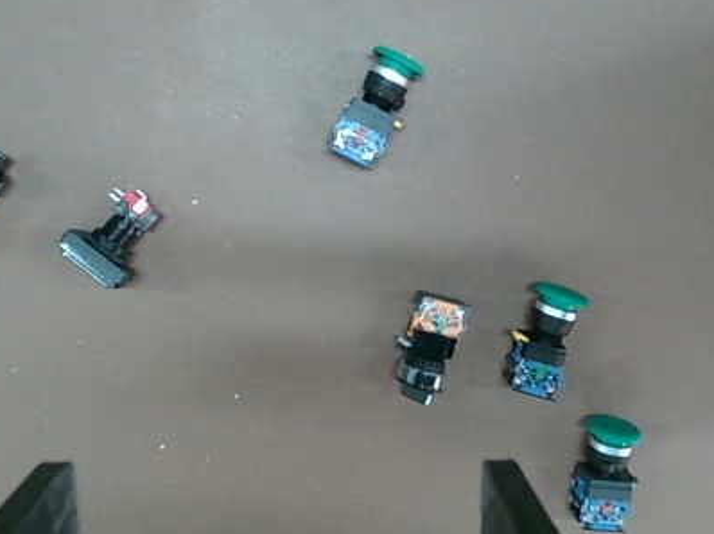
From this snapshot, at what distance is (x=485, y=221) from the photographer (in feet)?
1.64

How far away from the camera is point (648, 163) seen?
500 mm

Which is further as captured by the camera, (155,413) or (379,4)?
(155,413)

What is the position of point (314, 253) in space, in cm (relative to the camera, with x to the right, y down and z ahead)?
(-3.1, -1.0, 49.5)

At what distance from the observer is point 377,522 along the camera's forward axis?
20.95 inches

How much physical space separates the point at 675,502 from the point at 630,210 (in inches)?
8.98

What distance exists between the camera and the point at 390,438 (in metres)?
0.52

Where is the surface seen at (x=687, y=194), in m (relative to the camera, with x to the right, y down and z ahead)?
(0.237, -0.053, 0.505)

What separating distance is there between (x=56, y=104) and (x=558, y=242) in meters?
0.37

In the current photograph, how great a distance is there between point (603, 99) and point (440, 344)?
0.681ft

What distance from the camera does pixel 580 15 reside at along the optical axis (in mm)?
480

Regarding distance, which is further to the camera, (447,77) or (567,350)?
(567,350)

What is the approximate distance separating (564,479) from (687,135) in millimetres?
268

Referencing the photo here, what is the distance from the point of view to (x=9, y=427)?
1.649 feet

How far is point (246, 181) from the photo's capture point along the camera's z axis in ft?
1.59

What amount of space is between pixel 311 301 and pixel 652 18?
311 millimetres

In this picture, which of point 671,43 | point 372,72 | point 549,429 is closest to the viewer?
point 372,72

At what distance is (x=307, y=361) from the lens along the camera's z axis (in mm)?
508

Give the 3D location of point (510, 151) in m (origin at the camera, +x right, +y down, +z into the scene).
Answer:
(0.108, -0.082, 0.492)

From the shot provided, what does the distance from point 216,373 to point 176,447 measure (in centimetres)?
6.4

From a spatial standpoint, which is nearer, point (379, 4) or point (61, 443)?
point (379, 4)

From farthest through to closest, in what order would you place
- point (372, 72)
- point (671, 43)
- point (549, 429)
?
point (549, 429) → point (671, 43) → point (372, 72)

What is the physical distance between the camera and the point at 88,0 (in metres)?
0.46
